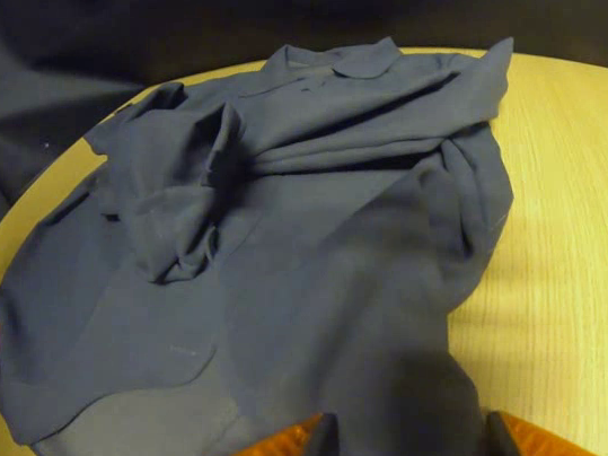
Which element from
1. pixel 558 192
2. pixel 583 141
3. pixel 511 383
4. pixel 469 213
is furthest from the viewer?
pixel 583 141

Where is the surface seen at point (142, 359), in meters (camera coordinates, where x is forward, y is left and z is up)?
(0.181, 0.097, -0.078)

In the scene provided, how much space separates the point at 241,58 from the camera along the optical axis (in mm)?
607

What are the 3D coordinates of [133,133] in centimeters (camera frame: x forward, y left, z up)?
(22.6, 12.2, 7.5)

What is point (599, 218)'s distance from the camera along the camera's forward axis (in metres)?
0.165

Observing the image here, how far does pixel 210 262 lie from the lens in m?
0.220

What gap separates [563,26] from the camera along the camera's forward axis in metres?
0.331

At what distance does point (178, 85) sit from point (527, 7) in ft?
1.583

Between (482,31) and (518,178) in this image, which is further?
(482,31)

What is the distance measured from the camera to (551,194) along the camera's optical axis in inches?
7.53

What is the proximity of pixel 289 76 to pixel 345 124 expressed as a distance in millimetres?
240

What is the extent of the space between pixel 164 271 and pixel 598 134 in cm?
36.0

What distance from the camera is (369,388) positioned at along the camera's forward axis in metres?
0.128

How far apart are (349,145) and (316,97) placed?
82 mm

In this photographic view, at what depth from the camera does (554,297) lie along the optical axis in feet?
0.460

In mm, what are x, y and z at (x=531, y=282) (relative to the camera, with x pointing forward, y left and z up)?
(151, -111, -29)

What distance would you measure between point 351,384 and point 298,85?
417 millimetres

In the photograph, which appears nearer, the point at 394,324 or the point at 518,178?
the point at 394,324

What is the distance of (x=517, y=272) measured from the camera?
158 millimetres

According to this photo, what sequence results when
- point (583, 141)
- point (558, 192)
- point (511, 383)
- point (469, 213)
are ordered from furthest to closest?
point (583, 141), point (558, 192), point (469, 213), point (511, 383)

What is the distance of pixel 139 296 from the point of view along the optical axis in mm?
219

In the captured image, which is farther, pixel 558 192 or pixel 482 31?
pixel 482 31

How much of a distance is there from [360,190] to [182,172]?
4.57 inches
